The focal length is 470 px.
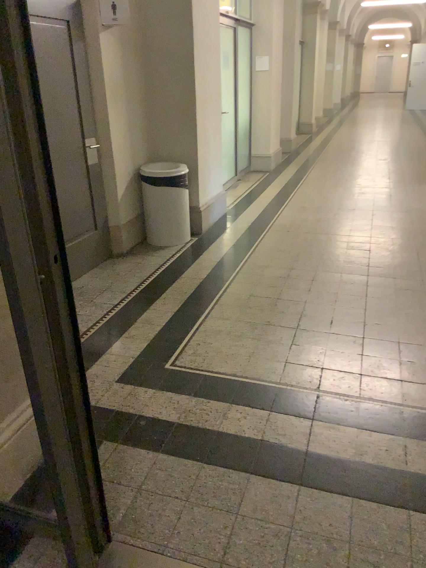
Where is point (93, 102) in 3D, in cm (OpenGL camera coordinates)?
(-94, 139, -371)

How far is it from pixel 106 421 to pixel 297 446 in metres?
0.89

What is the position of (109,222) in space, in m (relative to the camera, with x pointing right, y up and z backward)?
(-0.91, 0.49, -4.13)

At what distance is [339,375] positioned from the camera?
8.27 feet

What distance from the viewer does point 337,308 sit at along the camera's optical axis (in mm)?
3230

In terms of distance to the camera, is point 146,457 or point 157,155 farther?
point 157,155

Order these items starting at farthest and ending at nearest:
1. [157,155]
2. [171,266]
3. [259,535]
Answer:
1. [157,155]
2. [171,266]
3. [259,535]

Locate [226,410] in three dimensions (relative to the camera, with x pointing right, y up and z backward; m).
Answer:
(0.07, -0.64, -2.28)

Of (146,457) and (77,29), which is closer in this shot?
(146,457)

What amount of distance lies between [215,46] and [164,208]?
1.63 metres

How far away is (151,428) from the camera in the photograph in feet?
7.12

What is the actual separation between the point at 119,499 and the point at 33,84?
149 centimetres

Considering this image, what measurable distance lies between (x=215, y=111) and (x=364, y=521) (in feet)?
13.6

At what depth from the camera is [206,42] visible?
14.2ft

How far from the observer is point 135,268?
4.02m

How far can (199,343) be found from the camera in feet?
9.35

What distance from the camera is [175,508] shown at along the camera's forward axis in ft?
5.76

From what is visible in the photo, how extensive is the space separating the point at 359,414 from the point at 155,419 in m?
0.96

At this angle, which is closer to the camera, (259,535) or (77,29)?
(259,535)

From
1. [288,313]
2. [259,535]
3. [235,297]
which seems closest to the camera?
[259,535]

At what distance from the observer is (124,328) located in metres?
3.05

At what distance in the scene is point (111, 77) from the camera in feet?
12.7

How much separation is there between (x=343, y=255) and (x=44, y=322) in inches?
135
